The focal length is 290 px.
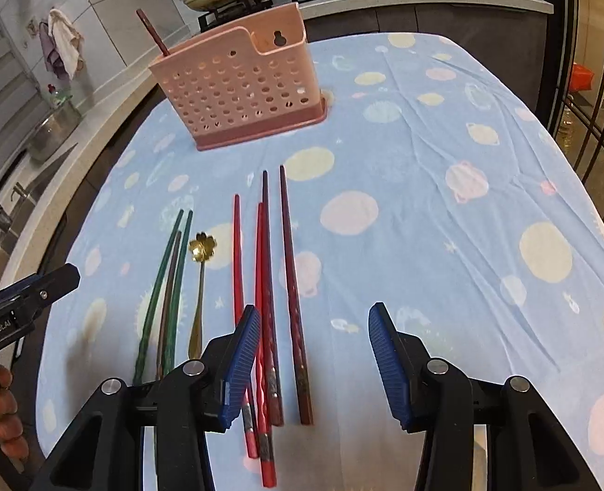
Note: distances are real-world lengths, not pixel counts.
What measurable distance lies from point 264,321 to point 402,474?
14.2cm

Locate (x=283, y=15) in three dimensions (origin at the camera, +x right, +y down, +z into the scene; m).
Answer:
(-0.025, -0.265, 0.255)

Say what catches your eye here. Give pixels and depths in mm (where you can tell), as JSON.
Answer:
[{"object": "reds", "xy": [261, 301]}, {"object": "table", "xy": [475, 189], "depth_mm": 214}, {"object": "pink caddy", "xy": [238, 91], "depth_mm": 292}, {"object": "gold spoon", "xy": [202, 254], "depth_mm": 258}]

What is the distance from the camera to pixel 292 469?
143 millimetres

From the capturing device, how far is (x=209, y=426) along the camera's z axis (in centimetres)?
6.6

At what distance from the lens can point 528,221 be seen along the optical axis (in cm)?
18.3

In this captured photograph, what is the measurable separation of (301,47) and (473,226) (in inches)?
9.56

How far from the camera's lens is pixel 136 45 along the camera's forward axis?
29.20 inches

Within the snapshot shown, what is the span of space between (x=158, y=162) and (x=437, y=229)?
39.6 centimetres

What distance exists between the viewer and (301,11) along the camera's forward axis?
0.613 m

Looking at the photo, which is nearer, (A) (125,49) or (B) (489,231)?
(B) (489,231)

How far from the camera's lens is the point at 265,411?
0.552ft

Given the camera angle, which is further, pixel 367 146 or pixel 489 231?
pixel 367 146

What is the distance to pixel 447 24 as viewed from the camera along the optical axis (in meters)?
0.596

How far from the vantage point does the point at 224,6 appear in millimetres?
771

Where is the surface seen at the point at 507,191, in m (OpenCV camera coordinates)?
(0.180, -0.047, 0.203)

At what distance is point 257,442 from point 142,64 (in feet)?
3.766

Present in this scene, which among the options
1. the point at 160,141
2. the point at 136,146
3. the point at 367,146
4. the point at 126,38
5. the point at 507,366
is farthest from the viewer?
the point at 126,38
